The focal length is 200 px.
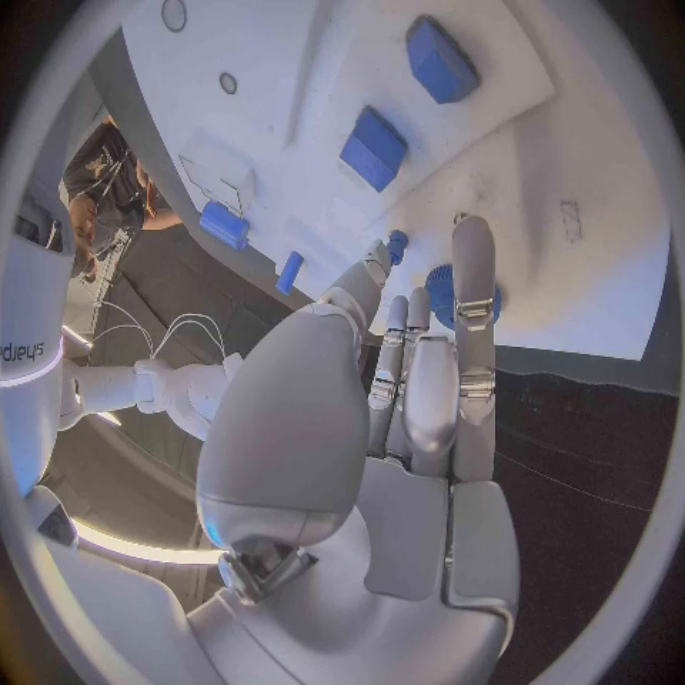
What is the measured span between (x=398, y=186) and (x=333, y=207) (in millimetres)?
56

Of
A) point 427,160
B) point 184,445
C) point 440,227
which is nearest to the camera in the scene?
point 427,160

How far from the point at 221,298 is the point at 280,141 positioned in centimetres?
119.9

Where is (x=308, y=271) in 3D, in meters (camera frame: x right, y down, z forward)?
(-0.046, -0.073, 0.235)

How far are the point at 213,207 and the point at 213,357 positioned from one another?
1084mm

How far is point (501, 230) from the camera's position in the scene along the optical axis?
0.071m

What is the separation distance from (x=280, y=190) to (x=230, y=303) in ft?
3.719

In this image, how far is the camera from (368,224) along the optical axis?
0.123m

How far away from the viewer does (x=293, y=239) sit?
0.190m

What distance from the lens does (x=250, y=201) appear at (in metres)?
0.161

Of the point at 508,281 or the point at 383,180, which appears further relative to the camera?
the point at 508,281

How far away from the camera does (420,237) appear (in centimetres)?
10.8

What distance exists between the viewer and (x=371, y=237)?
0.134 m

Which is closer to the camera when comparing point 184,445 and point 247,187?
point 247,187

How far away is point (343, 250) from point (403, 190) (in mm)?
87

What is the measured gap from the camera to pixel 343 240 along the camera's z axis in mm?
155

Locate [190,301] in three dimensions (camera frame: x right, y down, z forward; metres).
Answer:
(-0.961, -0.213, 0.967)

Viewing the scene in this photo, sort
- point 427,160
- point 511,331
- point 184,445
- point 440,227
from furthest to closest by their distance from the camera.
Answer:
point 184,445, point 511,331, point 440,227, point 427,160

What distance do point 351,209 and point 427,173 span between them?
5.9 cm

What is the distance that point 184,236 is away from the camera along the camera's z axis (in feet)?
3.007

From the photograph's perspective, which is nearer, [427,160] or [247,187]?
[427,160]

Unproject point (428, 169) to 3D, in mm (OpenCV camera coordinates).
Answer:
(37, -63, 68)

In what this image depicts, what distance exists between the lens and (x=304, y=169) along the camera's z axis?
0.104 metres
